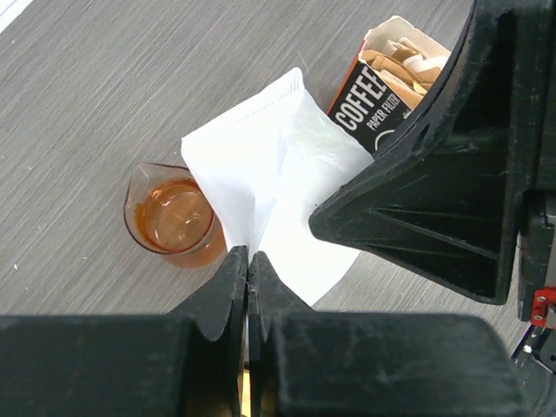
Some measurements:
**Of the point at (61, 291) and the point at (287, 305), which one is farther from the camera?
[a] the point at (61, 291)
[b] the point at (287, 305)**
[a]

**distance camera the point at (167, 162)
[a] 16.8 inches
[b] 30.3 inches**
[a]

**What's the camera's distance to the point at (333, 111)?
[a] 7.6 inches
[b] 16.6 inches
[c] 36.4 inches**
[b]

